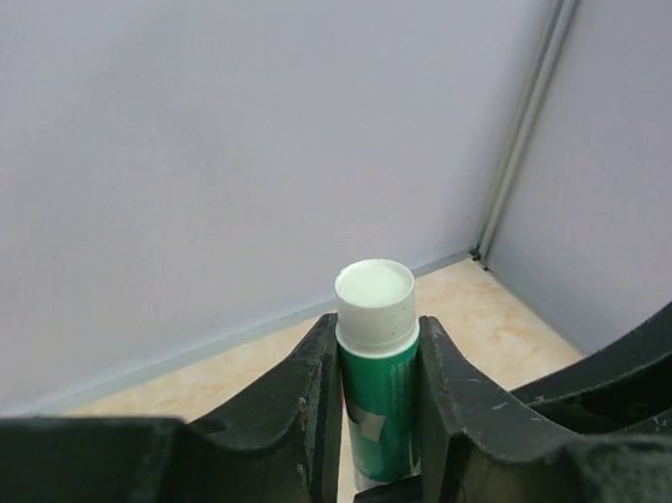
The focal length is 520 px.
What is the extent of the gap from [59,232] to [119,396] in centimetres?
22.4

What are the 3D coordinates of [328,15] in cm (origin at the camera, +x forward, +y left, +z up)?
(53.8, 0.6, 24.2)

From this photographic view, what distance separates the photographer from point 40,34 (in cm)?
42.5

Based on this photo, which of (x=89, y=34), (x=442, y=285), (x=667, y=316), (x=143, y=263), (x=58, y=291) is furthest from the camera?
(x=442, y=285)

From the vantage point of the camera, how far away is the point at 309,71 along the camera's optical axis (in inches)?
22.24

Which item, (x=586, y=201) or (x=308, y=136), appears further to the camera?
(x=586, y=201)

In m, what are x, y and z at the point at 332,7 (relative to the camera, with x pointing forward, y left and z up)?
(0.535, 0.003, 0.249)

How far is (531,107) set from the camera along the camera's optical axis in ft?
2.516

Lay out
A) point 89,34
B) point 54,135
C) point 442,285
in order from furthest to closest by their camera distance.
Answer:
point 442,285 > point 54,135 > point 89,34

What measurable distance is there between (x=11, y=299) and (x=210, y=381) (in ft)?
0.782

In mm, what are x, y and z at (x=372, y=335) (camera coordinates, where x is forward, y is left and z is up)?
(109, -8, -18)

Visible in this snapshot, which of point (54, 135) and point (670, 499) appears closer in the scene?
point (670, 499)

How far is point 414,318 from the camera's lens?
113mm

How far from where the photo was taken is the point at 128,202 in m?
0.545

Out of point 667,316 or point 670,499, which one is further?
point 667,316

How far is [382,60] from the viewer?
0.605 meters

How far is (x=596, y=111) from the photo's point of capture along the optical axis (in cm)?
69.8

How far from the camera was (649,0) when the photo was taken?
1.980 feet

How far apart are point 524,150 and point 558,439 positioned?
819 mm

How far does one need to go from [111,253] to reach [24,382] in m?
0.185

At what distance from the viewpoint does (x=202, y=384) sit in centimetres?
66.1

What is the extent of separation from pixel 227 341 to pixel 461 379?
2.140 ft
